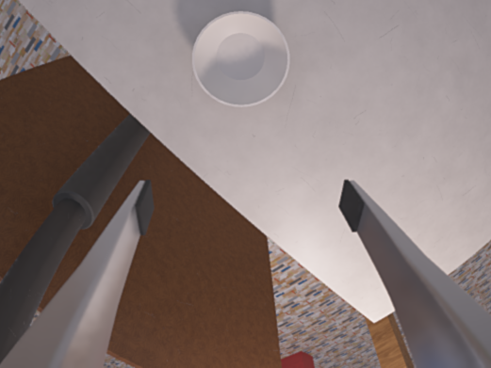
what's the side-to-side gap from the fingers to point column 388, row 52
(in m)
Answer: About 0.240 m right, I think.
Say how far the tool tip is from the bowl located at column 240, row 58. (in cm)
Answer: Something like 33.2 cm.
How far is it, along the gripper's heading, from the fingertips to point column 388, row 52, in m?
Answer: 0.327 m or so.
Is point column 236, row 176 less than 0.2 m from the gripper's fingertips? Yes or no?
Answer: no
